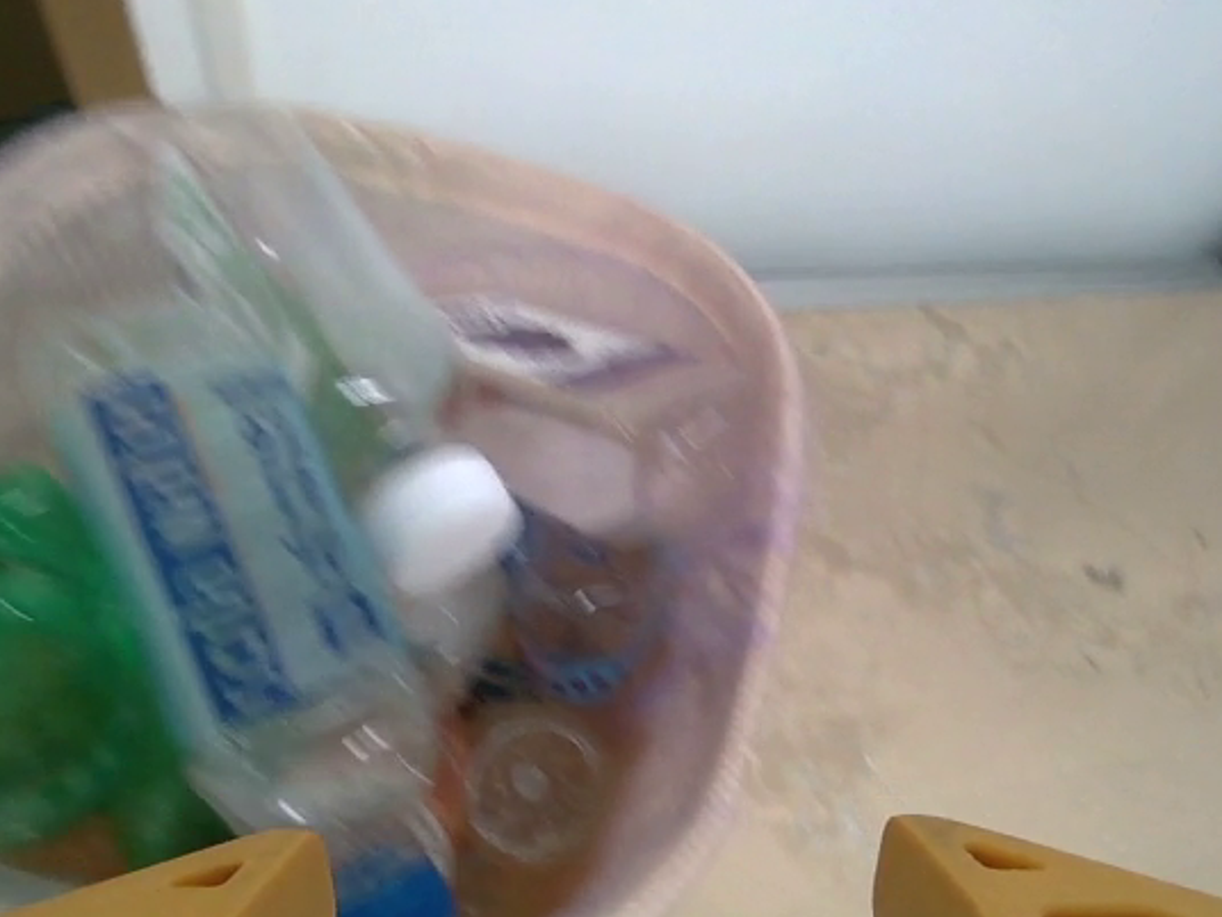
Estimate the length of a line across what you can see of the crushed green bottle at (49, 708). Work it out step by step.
Actual size: about 7.7 cm
Opposite edges: (49, 475), (49, 838)
Apparent size = 838 - 475 = 363 px
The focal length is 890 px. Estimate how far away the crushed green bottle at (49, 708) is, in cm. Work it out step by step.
Distance = focal length * actual size / apparent size = 890 * 7.7 / 363 = 18.9 cm
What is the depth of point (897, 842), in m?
0.088
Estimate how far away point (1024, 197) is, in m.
0.793
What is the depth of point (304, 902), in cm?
8.7
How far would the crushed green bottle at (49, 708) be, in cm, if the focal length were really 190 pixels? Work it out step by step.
Distance = focal length * actual size / apparent size = 190 * 7.7 / 363 = 4.0 cm
